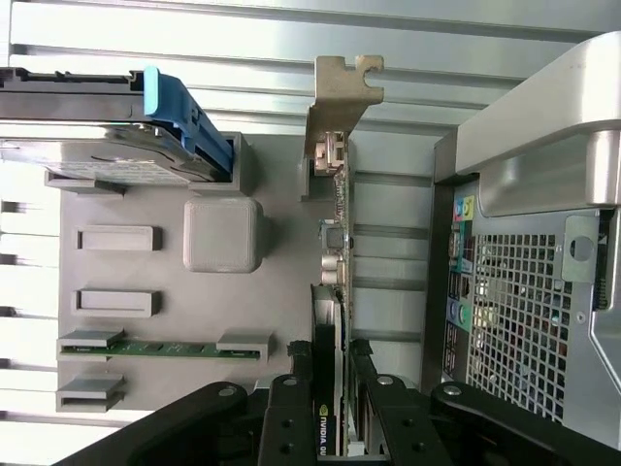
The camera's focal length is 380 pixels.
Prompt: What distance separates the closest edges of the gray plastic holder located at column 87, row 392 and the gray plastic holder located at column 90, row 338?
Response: 1.7 cm

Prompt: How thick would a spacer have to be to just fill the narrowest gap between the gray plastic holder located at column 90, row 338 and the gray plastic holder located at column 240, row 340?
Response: 7.2 cm

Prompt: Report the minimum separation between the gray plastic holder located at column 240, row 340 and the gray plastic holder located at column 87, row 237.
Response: 7.8 cm

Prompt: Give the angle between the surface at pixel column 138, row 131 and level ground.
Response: 82 deg

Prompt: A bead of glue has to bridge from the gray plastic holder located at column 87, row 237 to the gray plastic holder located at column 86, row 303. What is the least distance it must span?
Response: 2.8 cm

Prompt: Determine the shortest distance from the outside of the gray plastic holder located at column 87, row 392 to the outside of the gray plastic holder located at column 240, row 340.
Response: 7.7 cm

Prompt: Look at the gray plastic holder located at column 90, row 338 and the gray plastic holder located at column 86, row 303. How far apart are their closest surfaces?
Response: 0.9 cm

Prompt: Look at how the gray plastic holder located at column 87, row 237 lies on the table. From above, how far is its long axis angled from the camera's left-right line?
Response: 0 deg

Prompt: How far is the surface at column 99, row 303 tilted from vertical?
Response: 88 deg

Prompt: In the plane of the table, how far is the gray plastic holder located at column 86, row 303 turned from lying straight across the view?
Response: 0 deg

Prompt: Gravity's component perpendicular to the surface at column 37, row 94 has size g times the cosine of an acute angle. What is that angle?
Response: 2 deg

